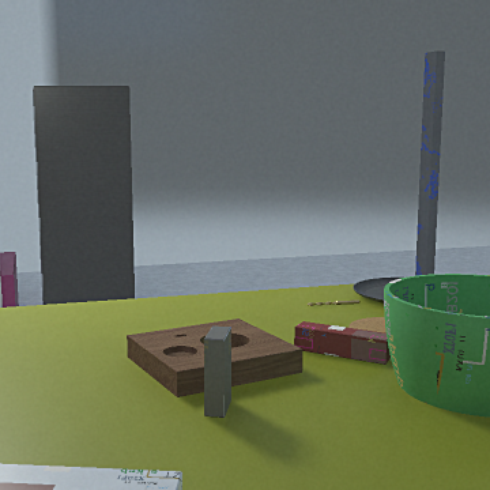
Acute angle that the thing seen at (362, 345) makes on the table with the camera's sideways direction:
27 deg
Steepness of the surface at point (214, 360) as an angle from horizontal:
90 deg
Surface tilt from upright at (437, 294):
4 deg
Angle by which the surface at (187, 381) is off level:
90 deg
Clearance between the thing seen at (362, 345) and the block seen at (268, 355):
2.9 centimetres
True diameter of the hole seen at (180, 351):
2.9 centimetres
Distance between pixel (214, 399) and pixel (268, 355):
8.9 centimetres
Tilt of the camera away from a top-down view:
80 deg
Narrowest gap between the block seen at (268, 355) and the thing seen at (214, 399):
1.6 centimetres
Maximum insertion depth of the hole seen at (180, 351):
0.6 centimetres
